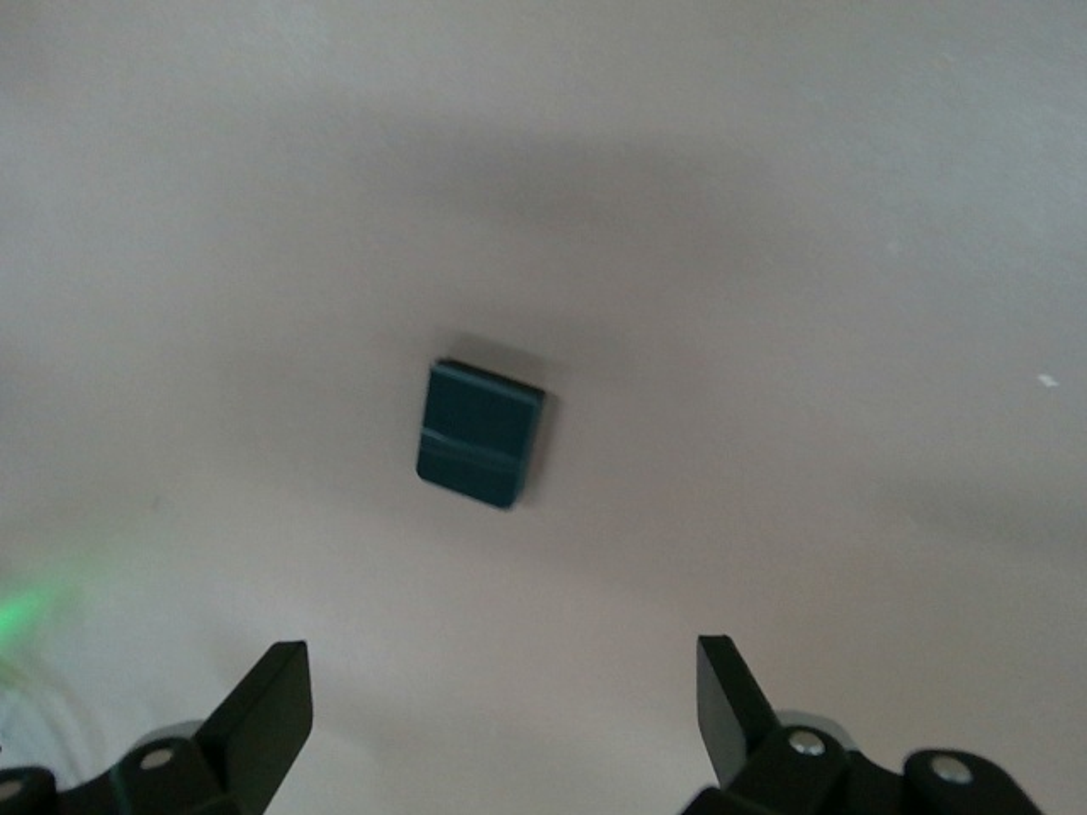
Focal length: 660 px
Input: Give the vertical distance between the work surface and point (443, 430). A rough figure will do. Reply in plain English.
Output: Point (443, 430) is 0.02 metres above the work surface.
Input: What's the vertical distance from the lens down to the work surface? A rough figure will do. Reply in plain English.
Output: The camera is 0.36 metres above the work surface.
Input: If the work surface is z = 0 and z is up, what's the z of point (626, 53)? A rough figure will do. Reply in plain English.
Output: Point (626, 53) is 0.00 metres above the work surface.
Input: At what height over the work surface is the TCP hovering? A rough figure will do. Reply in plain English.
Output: To bring its tips level with the work surface, the hand must descend 0.24 metres.
